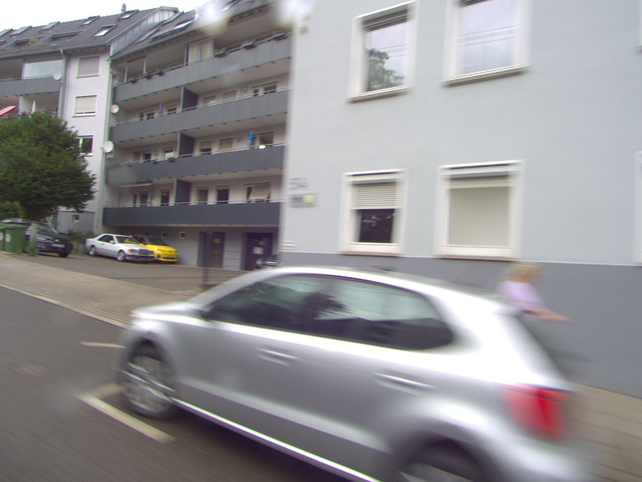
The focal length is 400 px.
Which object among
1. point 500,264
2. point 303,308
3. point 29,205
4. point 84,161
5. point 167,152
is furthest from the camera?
point 167,152

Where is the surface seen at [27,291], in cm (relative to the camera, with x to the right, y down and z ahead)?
(-637, 105, 840)

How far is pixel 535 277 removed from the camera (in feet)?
15.6

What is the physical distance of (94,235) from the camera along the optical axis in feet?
79.9

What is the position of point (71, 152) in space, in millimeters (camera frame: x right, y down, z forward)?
(-14258, -4841, 22369)

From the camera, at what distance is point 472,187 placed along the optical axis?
264 inches

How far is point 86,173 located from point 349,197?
68.3ft

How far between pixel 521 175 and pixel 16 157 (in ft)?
78.5

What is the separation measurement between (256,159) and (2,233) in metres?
11.3

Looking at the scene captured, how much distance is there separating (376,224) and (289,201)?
3.45 meters

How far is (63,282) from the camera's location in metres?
9.68

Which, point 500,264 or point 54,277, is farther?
point 54,277

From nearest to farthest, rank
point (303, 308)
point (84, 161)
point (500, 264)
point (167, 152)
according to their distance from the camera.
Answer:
point (303, 308) < point (500, 264) < point (84, 161) < point (167, 152)

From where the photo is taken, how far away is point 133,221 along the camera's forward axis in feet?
83.6

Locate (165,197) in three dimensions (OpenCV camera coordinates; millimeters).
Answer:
(-11964, -3258, 30223)

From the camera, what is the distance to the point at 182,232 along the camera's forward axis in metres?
25.2

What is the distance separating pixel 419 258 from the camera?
22.5 feet

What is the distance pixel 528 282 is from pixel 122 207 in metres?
29.2

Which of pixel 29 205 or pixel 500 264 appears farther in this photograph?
pixel 29 205

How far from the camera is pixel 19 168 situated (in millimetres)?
20330

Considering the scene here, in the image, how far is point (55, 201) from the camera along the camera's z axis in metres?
21.8

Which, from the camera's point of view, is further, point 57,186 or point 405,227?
point 57,186

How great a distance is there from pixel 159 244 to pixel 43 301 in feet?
60.1
